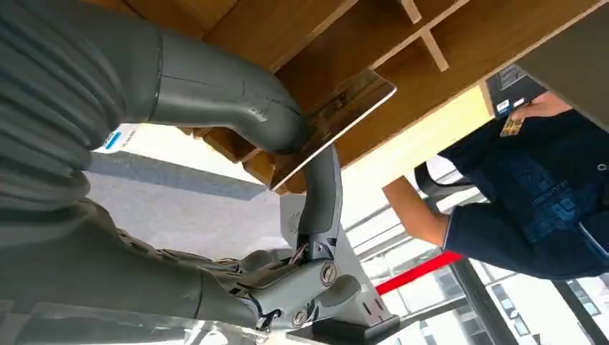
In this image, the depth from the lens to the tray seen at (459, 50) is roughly 0.13 m.
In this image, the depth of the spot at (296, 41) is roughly 0.12 m.
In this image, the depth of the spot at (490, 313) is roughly 2.16 m.
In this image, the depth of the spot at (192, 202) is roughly 2.27 m.
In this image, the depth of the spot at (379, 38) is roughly 0.13 m.
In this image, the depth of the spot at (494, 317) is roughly 2.14 m.
